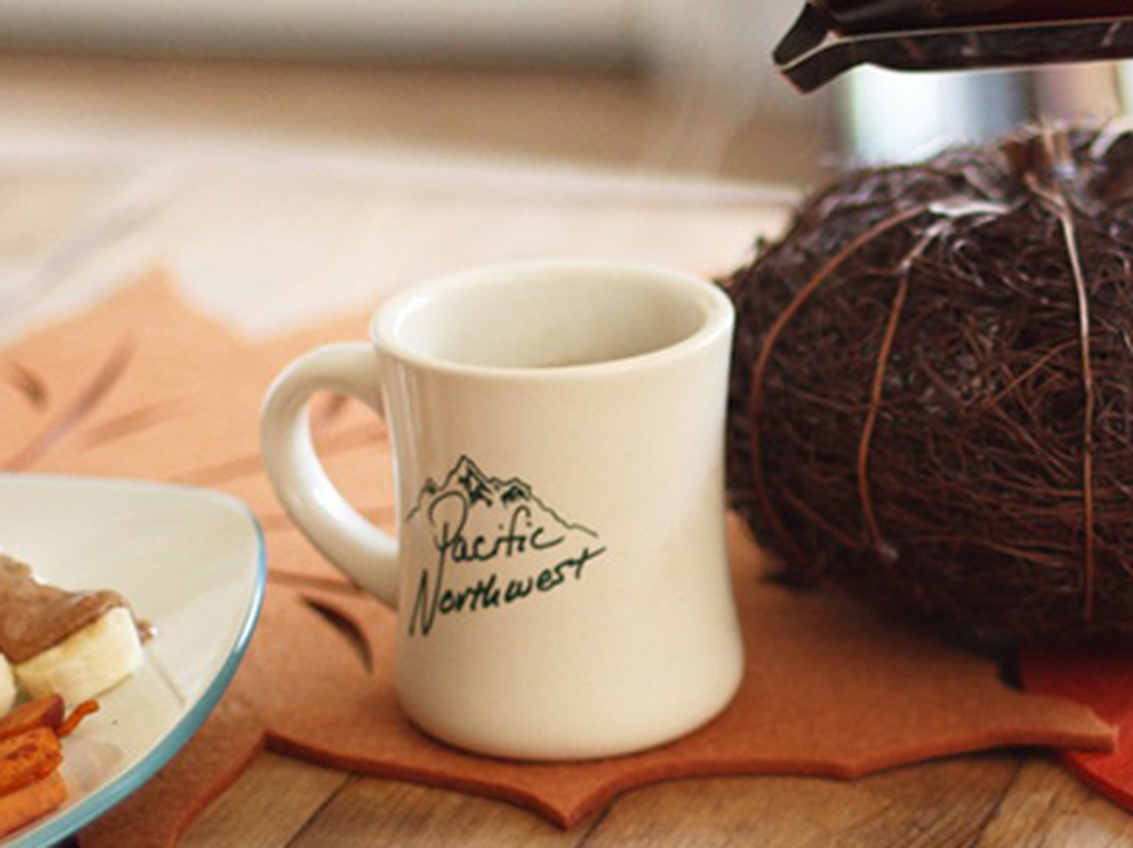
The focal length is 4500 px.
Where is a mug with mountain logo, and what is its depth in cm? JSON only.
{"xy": [538, 501], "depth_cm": 91.9}
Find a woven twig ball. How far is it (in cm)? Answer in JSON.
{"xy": [1075, 391], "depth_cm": 93.4}
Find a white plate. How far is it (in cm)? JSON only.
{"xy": [182, 657], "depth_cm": 93.6}
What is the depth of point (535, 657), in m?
0.93
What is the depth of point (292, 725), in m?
0.96
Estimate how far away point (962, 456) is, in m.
0.94
